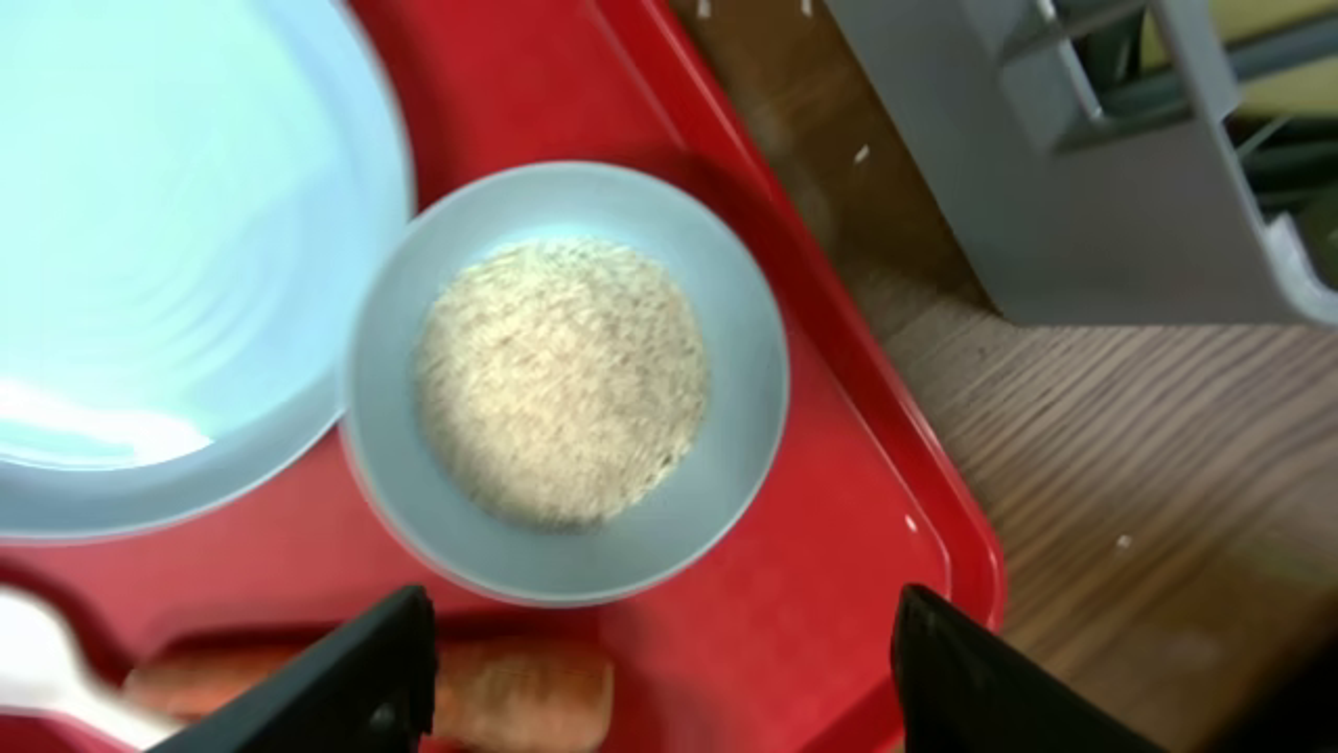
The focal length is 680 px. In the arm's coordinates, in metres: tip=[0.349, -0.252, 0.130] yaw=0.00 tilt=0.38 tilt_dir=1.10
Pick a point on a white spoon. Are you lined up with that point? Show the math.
White spoon: pixel (49, 682)
Where the gripper would land: (596, 438)
Offset right in the picture ≈ -0.162 m
Offset up in the picture ≈ -0.070 m
Picture right, in the arm's axes = (cos(yaw), sin(yaw)) = (cos(0.00), sin(0.00)) = (1.000, 0.000)
Picture up, in the arm's axes = (-sin(yaw), cos(yaw)) = (0.000, 1.000)
Move = offset right × picture right + offset up × picture up = -0.162 × (1.000, 0.000) + (-0.070) × (0.000, 1.000) = (-0.162, -0.070) m
Target = tip + move = (0.349, -0.252) + (-0.162, -0.070) = (0.187, -0.322) m
Distance to move = √((-0.162)² + (-0.070)²) = 0.176 m
Lined up (within 0.02 m)? 0.176 ≥ 0.02, so no
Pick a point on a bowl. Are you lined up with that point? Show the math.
Bowl: pixel (555, 199)
Where the gripper would land: (596, 438)
Offset right in the picture ≈ -0.013 m
Offset up in the picture ≈ 0.072 m
Picture right, in the arm's axes = (cos(yaw), sin(yaw)) = (cos(0.00), sin(0.00)) = (1.000, 0.000)
Picture up, in the arm's axes = (-sin(yaw), cos(yaw)) = (0.000, 1.000)
Move = offset right × picture right + offset up × picture up = -0.013 × (1.000, 0.000) + 0.072 × (0.000, 1.000) = (-0.013, 0.072) m
Target = tip + move = (0.349, -0.252) + (-0.013, 0.072) = (0.336, -0.180) m
Distance to move = √((-0.013)² + 0.072²) = 0.073 m
Lined up (within 0.02 m)? 0.073 ≥ 0.02, so no
